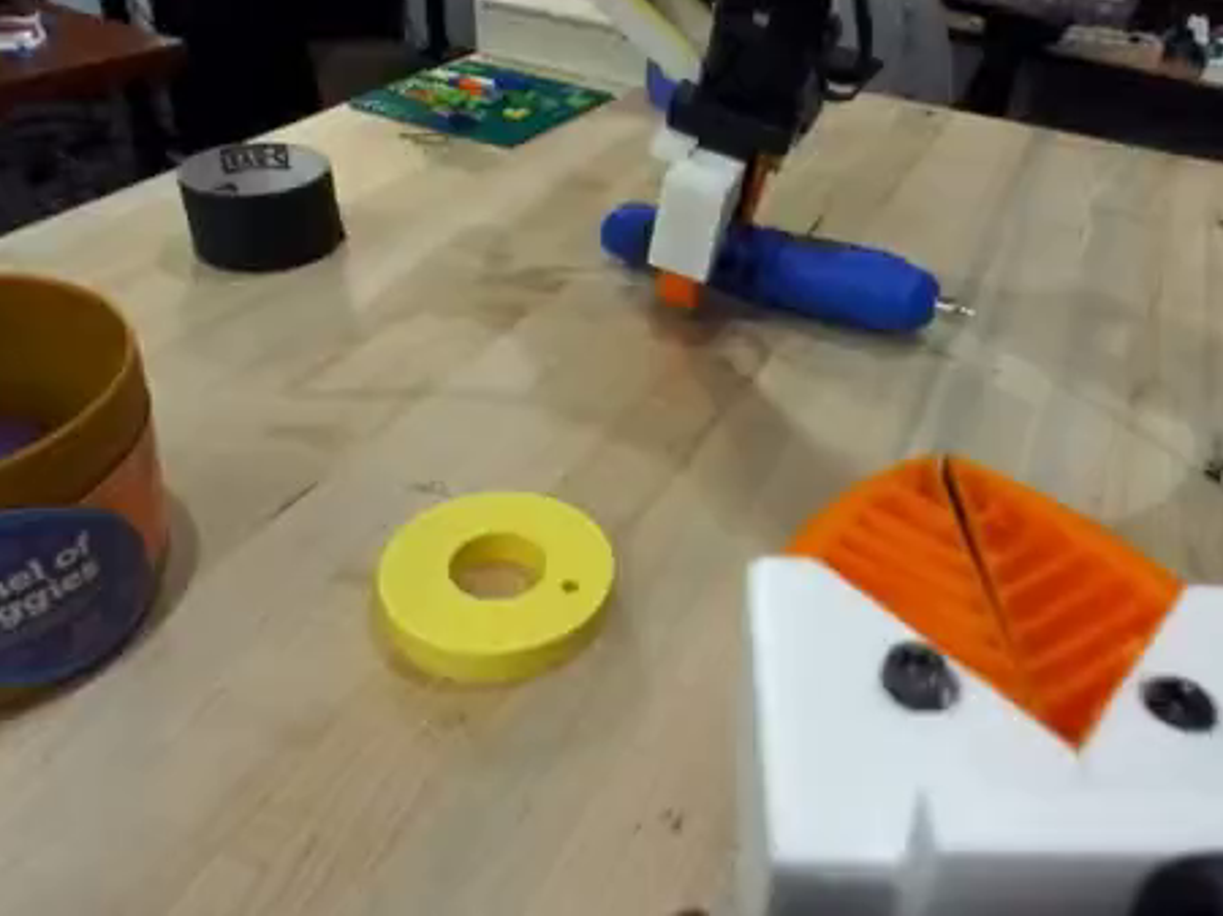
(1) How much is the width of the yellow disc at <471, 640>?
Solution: Looks like 3.3 in.
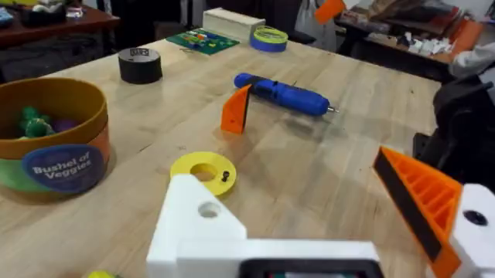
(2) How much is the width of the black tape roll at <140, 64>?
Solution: Looks like 3.1 in.
